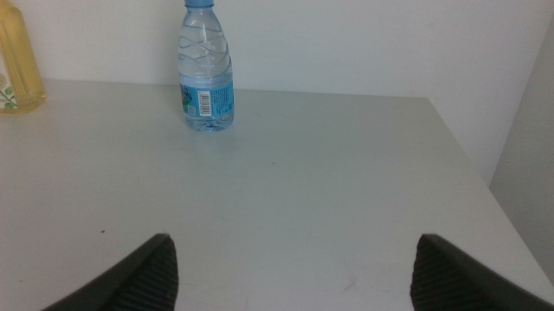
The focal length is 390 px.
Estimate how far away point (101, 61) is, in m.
0.631
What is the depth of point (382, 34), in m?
0.586
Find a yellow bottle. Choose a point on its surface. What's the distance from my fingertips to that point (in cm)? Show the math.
Where the fingertips would meet: at (295, 262), depth: about 11.9 cm
Yellow bottle: at (17, 64), depth: about 53.6 cm
Ahead = object depth - fingertip depth = 53.6 - 11.9 = 41.7 cm
Right of the fingertips: about -35.4 cm
Down from the fingertips: about -15.9 cm
Straight-line distance = sqrt(ahead^2 + right^2 + down^2) = sqrt(41.7^2 + (-35.4)^2 + (-15.9)^2) = 57.0 cm
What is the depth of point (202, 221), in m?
0.364
